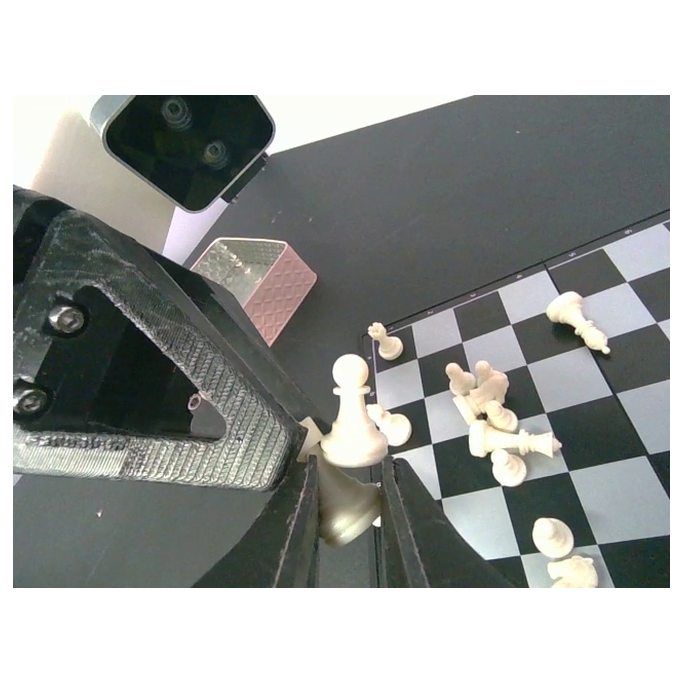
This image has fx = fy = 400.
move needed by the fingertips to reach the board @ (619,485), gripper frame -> Right 4.7 inches / down 2.4 inches / forward 2.3 inches.
